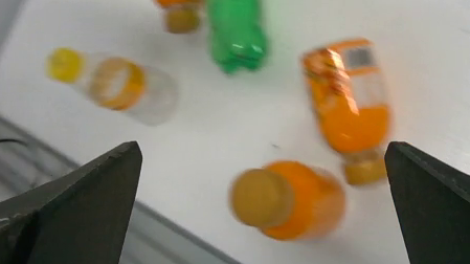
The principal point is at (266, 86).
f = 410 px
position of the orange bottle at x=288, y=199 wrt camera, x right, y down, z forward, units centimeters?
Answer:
(1.5, 7.8, 28.5)
